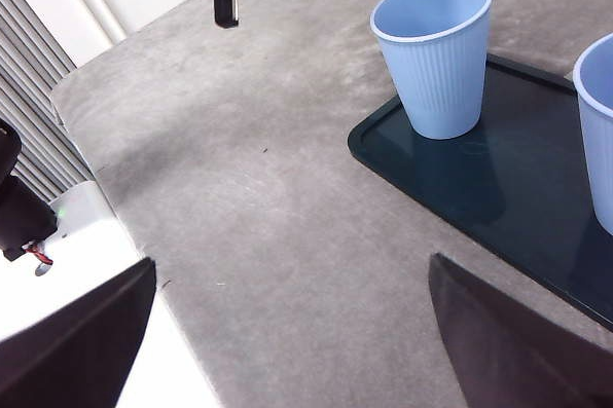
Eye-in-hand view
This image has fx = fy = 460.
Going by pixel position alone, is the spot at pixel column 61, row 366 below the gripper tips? yes
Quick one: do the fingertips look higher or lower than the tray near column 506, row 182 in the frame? lower
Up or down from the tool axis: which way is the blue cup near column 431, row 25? up
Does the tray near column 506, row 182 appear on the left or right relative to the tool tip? right
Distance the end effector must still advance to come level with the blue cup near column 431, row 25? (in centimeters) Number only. 27.6
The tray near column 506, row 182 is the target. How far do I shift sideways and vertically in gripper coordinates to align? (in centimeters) right by 15.3, down by 6.3
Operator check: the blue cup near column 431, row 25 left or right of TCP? right
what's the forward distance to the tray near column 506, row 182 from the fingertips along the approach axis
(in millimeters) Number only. 200
